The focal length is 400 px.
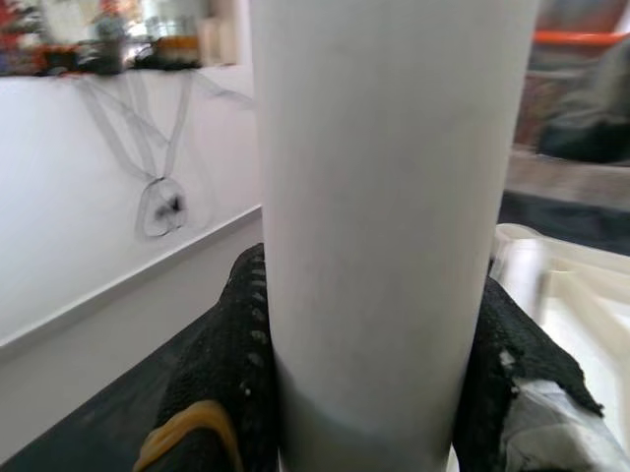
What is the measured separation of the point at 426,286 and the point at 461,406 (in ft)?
0.090

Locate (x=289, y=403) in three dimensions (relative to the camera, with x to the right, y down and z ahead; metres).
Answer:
(-0.005, 0.027, 0.063)

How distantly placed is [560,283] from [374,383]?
1.353 ft

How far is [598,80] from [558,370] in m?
1.023

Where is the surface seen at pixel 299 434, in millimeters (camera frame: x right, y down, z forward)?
(-4, 32, 64)

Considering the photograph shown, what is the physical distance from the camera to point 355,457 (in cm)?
6.1

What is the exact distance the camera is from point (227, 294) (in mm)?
70

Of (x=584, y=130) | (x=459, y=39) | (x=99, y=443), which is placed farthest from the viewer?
(x=584, y=130)

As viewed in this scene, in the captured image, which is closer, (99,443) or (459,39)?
(459,39)

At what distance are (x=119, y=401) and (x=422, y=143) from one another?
0.335 m

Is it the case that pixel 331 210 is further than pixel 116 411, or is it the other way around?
pixel 116 411

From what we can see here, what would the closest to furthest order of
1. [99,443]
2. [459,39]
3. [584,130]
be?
[459,39]
[99,443]
[584,130]

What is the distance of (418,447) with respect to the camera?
6.3cm

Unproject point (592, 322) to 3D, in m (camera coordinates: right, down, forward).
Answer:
(0.243, 0.080, 0.360)

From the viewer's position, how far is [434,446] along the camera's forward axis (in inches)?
2.55

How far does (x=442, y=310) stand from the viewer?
0.055 metres

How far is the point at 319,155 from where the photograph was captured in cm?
5.3

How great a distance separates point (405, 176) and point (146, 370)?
33.6cm

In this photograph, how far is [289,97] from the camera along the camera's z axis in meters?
0.054

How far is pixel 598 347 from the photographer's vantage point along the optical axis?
335mm

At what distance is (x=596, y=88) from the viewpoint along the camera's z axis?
85.4 centimetres

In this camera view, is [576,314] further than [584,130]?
No
